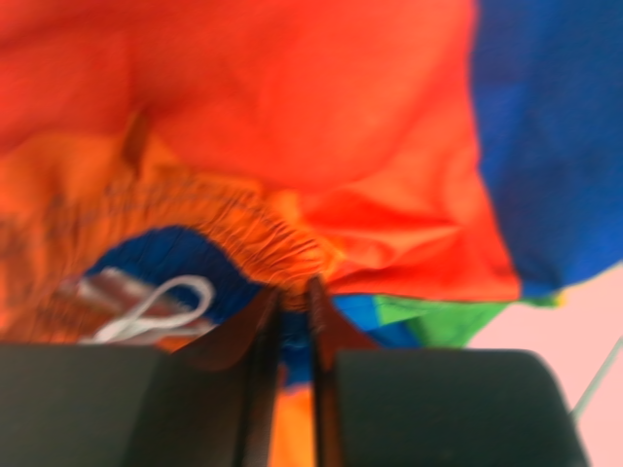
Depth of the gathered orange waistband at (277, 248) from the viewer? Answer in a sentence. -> The camera is separated from the gathered orange waistband at (277, 248) by 0.13 metres.
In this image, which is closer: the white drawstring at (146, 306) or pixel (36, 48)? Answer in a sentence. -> Looking at the white drawstring at (146, 306) and pixel (36, 48), the camera sits closer to pixel (36, 48).
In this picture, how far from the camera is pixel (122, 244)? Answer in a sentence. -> The distance from the camera to pixel (122, 244) is 0.13 metres.
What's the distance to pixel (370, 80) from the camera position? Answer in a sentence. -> The camera is separated from pixel (370, 80) by 0.13 metres.
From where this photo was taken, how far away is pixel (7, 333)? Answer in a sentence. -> Pixel (7, 333) is at a depth of 0.12 metres.
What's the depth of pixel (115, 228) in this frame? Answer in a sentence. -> The range from the camera to pixel (115, 228) is 0.12 metres.
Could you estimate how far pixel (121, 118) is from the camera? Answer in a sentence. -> Pixel (121, 118) is at a depth of 0.12 metres.
